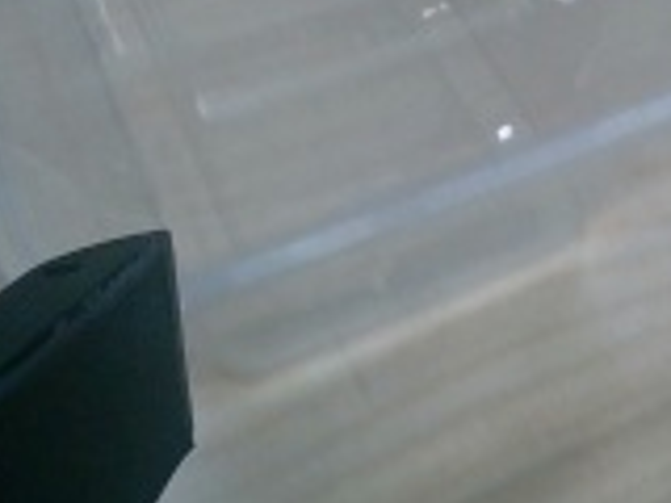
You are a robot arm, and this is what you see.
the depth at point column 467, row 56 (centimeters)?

In this image, the depth of point column 467, row 56 is roughly 21.6 centimeters.

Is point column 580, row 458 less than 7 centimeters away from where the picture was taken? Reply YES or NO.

NO

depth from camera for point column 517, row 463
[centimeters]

Measured from the camera, point column 517, row 463 is 16.7 centimeters away.

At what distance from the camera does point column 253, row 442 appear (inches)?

The camera is separated from point column 253, row 442 by 6.9 inches.

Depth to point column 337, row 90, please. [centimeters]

From the lens, point column 337, row 90 is about 21.5 centimeters away.

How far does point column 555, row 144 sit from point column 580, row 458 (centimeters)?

Point column 555, row 144 lies at a distance from point column 580, row 458 of about 7.3 centimeters.

